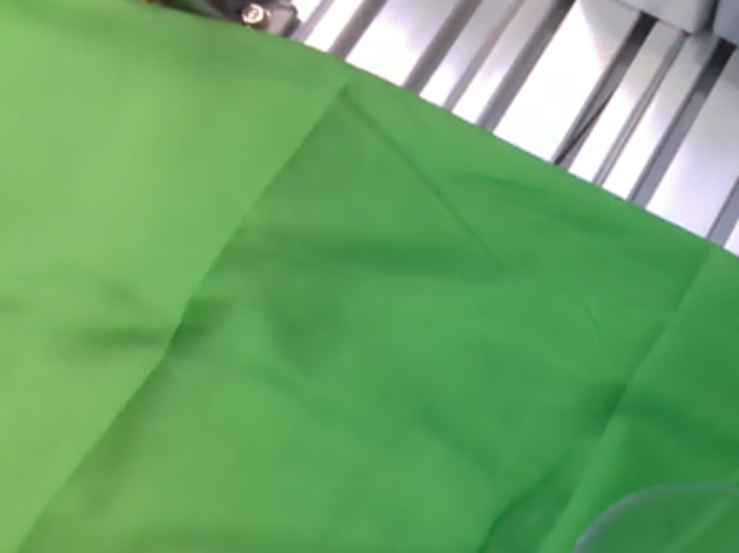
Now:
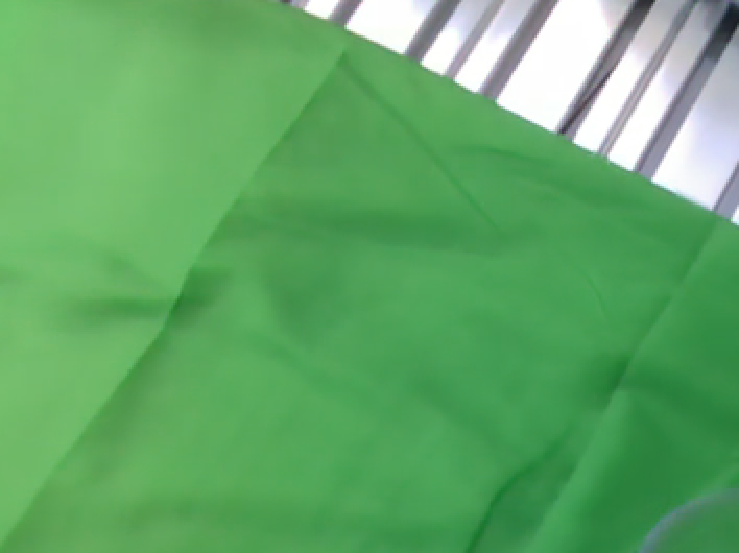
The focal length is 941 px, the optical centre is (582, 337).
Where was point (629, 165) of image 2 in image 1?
[624, 194]
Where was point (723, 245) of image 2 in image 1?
[716, 272]
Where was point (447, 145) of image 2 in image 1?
[445, 175]
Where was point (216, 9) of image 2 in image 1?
[216, 42]
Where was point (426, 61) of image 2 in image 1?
[425, 93]
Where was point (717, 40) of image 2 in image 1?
[707, 74]
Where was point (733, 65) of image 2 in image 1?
[723, 99]
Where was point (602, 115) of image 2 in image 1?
[597, 146]
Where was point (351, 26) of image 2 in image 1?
[351, 59]
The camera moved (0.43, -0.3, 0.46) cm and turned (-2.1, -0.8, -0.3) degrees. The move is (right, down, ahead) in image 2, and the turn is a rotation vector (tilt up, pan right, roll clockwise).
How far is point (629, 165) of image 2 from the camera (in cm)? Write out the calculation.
Same point in image 1: (624, 194)
Lens distortion: small
With the camera's turn undone = (624, 194) rotated by (2.1, 0.8, 0.3) degrees = (638, 159)
Parallax in x = 638 - 629 = 9 px, too small to triangulate
Estimated depth ~ 41.8 cm
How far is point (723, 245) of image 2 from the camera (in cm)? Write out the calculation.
Same point in image 1: (716, 272)
Lens distortion: small
With the camera's turn undone = (716, 272) rotated by (2.1, 0.8, 0.3) degrees = (730, 238)
Parallax in x = 730 - 723 = 7 px, too small to triangulate
Estimated depth ~ 40.5 cm
